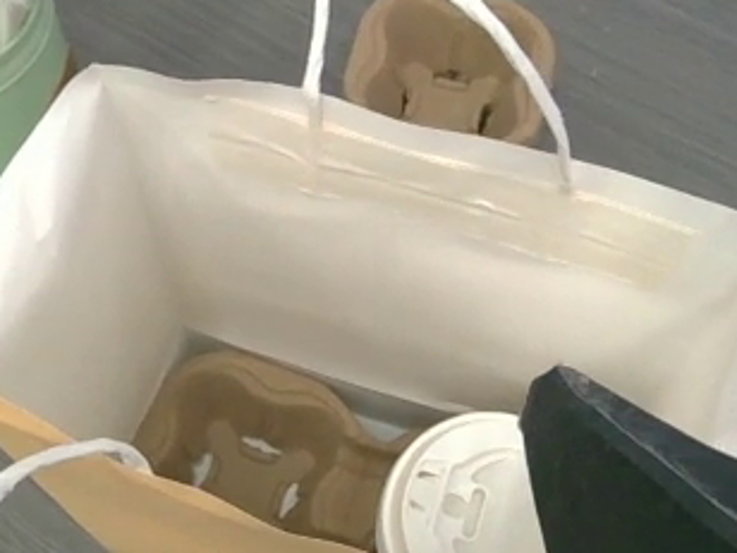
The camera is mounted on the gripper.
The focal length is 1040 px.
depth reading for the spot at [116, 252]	36 centimeters
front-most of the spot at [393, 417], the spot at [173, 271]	the spot at [173, 271]
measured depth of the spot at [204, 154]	35 centimeters
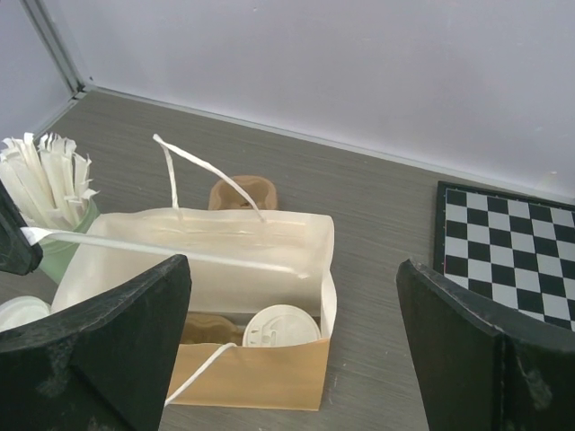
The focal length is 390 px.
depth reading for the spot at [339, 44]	66 centimeters
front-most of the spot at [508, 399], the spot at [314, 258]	the spot at [508, 399]
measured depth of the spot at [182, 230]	38 centimeters
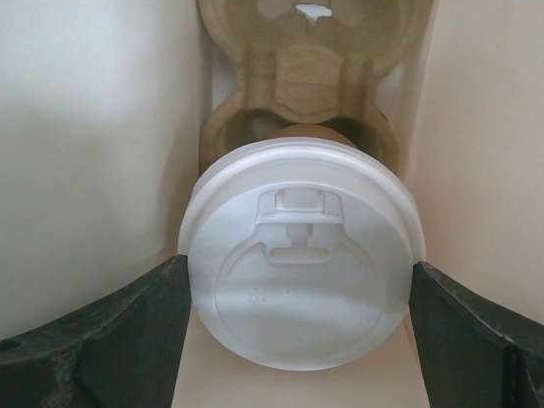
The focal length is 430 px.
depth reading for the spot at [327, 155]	13 centimeters
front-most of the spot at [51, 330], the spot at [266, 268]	the spot at [51, 330]
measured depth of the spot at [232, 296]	14 centimeters
